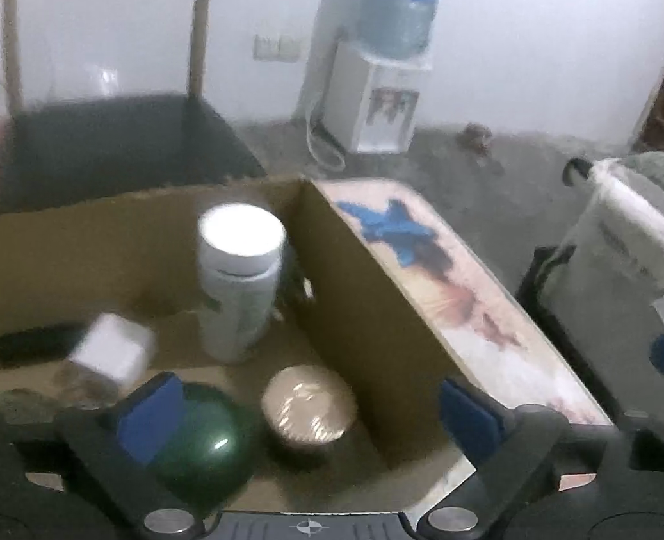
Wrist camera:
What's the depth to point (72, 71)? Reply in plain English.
About 1262 millimetres from the camera.
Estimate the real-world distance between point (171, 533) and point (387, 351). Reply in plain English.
~231 millimetres
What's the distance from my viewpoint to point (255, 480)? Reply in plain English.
Estimated at 273 millimetres.
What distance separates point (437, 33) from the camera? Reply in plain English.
Depth: 1625 millimetres.
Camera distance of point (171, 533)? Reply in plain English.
Close to 57 millimetres.
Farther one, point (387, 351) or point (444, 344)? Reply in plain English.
Point (387, 351) is further.
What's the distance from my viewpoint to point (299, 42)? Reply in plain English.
1510 millimetres from the camera.
